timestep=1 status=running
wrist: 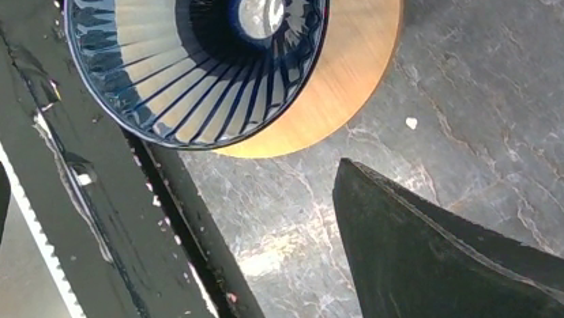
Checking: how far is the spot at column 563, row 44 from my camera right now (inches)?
About 13.2 inches.
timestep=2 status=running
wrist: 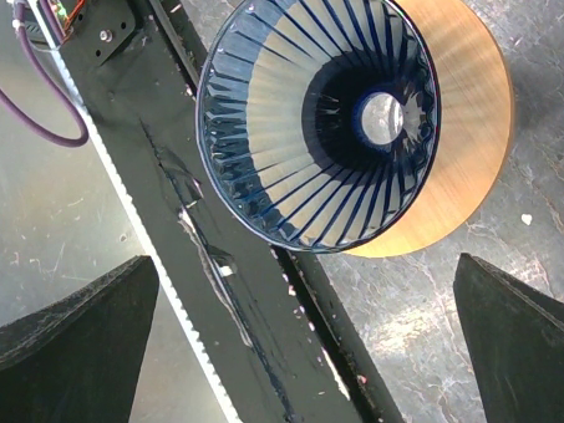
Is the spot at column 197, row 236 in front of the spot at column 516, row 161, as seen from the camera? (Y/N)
N.
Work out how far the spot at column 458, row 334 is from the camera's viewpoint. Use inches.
About 14.4 inches.
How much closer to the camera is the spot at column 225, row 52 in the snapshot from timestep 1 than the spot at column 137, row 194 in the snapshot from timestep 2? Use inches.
10.2 inches.
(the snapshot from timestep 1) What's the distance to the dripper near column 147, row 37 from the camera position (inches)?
About 9.1 inches.
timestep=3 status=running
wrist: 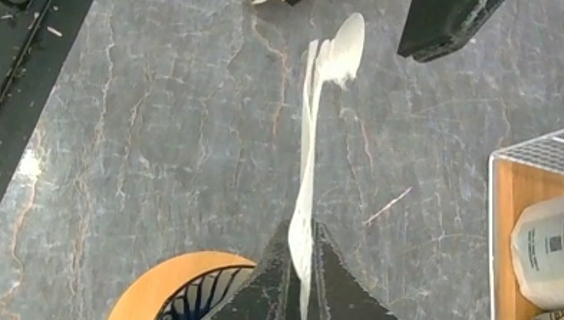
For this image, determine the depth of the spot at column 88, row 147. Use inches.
About 19.3 inches.
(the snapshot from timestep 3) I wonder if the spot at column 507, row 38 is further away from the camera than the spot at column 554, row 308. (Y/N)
Y.
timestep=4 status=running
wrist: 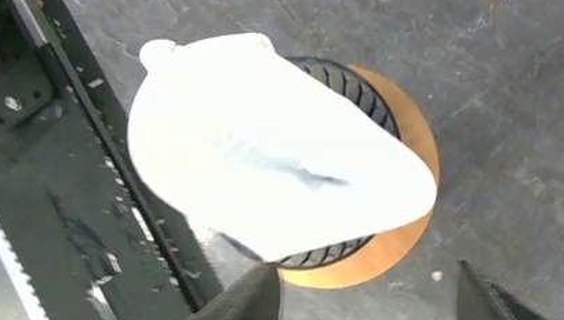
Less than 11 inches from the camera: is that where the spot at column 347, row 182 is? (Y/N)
Y.
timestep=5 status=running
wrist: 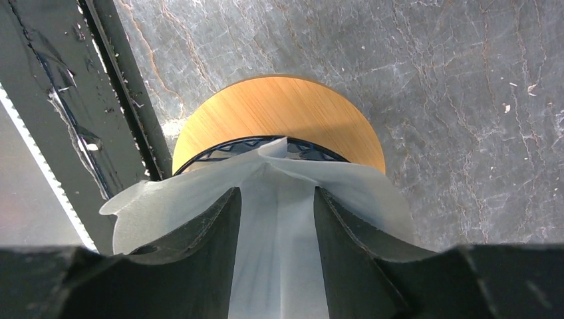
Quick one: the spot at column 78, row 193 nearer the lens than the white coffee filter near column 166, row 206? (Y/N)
N.
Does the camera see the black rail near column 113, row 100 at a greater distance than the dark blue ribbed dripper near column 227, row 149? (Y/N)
Y.
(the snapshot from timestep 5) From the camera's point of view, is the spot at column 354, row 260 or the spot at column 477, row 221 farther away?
The spot at column 477, row 221.
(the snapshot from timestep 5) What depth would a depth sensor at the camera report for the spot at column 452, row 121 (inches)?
About 11.3 inches.
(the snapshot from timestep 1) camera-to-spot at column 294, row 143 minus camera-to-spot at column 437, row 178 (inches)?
About -5.2 inches.
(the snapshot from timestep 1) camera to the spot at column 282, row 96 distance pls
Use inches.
About 7.2 inches.
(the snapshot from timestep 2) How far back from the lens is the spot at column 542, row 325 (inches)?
About 3.6 inches.
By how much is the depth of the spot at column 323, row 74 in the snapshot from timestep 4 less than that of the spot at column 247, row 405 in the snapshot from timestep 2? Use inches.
7.6 inches.
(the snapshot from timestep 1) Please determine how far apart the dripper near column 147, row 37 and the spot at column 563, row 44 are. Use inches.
About 8.9 inches.
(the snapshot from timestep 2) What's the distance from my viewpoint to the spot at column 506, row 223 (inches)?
About 13.4 inches.
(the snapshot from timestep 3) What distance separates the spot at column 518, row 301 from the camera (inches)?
About 24.0 inches.
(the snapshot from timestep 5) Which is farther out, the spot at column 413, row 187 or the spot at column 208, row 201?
The spot at column 413, row 187.
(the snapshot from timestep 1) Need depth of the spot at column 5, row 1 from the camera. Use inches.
About 17.2 inches.
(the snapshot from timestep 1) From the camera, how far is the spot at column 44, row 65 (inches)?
About 17.2 inches.
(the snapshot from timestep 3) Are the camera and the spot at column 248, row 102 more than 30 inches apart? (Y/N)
N.
